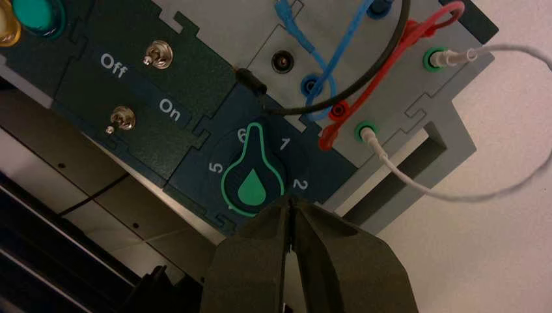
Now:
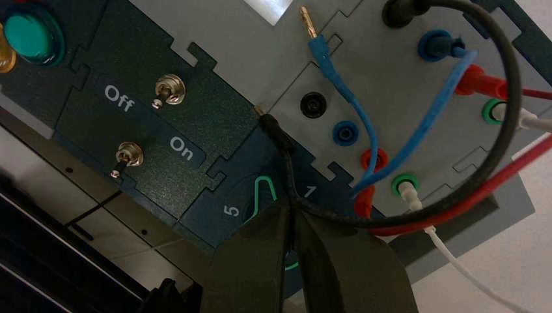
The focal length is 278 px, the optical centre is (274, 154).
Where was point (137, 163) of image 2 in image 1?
[129, 127]
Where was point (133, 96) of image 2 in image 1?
[126, 63]
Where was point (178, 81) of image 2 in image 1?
[165, 46]
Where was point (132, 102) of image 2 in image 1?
[125, 69]
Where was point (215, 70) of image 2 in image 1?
[198, 35]
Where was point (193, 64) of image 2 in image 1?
[179, 31]
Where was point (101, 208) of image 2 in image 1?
[93, 201]
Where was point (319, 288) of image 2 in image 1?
on the gripper
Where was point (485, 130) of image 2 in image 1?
[427, 77]
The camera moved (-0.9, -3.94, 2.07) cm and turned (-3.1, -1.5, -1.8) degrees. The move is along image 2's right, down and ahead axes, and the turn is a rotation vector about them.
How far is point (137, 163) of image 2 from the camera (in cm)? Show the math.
Same point in image 1: (129, 127)
Lens distortion: small
Corrected for the turn = (129, 127) rotated by (3.1, 1.5, 1.8) degrees = (138, 108)
Disparity in y = 108 − 163 = -55 px
Pixels from centre = 108 − 154 = -46 px
Depth = (focal length × move down − pixels from centre × move ahead) / disparity = (278 × (-3.94) − (-46) × 2.07) / (-55) = (-1095.32 − (-95.22)) / (-55) = -1000.1 / (-55) = 18.2 cm
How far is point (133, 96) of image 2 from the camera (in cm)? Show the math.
Same point in image 1: (126, 63)
Lens distortion: small
Corrected for the turn = (126, 63) rotated by (3.1, 1.5, 1.8) degrees = (136, 43)
Disparity in y = 43 − 96 = -53 px
Pixels from centre = 43 − 154 = -111 px
Depth = (focal length × move down − pixels from centre × move ahead) / disparity = (278 × (-3.94) − (-111) × 2.07) / (-53) = (-1095.32 − (-229.77)) / (-53) = -865.55 / (-53) = 16.3 cm
